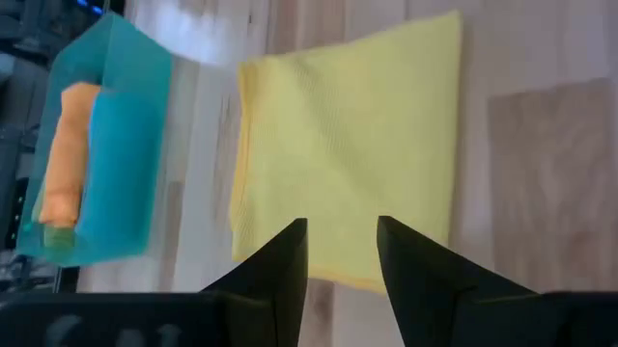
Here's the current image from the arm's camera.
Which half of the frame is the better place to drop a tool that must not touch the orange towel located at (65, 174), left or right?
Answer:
right
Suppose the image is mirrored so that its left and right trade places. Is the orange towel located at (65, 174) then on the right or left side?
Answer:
right
